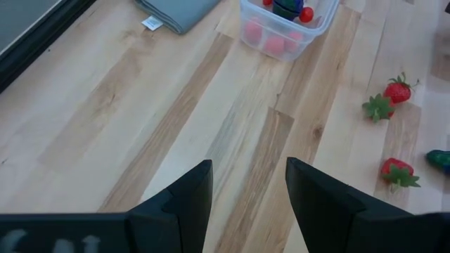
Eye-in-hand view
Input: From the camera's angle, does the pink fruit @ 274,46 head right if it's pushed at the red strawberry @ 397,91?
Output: yes
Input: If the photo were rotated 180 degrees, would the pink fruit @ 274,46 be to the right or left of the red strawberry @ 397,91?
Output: right
